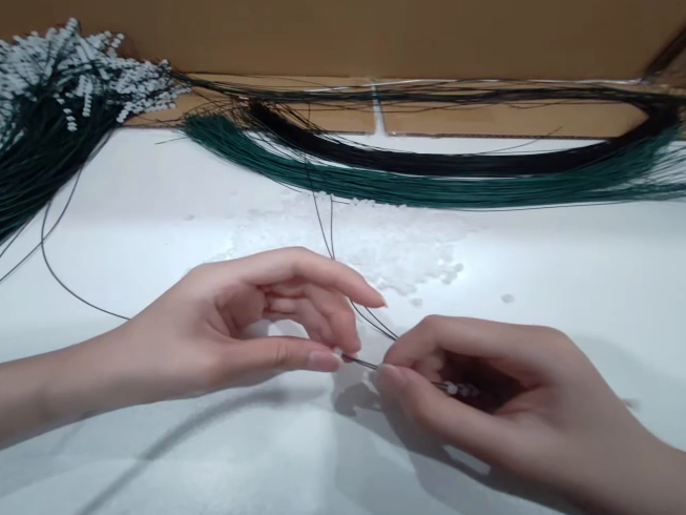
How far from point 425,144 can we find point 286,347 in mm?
294

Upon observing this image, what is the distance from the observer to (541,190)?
0.289m

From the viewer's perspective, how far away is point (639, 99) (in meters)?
0.404

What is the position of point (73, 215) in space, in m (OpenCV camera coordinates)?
(-0.213, -0.044, 0.241)

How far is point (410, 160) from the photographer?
0.314 m

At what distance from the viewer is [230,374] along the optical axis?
12.8 centimetres

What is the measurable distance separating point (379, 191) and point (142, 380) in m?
0.229

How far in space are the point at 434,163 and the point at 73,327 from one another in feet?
1.065

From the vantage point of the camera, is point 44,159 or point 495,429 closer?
point 495,429

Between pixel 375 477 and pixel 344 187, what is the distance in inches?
9.45

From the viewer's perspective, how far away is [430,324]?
14.4 cm

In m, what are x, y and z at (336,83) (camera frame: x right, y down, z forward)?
(-0.009, -0.293, 0.410)

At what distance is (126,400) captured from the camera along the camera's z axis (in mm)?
127

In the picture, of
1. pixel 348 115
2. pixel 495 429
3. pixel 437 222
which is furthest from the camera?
pixel 348 115

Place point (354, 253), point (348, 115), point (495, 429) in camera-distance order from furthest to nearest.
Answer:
point (348, 115)
point (354, 253)
point (495, 429)

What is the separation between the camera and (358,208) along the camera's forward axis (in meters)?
0.264

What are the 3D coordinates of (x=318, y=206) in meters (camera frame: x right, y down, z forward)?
(-0.020, -0.053, 0.251)

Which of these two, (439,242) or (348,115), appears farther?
(348,115)

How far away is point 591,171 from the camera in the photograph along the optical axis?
11.94 inches

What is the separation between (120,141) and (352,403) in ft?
1.211

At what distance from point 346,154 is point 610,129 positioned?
28.5 cm

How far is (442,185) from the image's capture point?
28.2cm

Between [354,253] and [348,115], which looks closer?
[354,253]
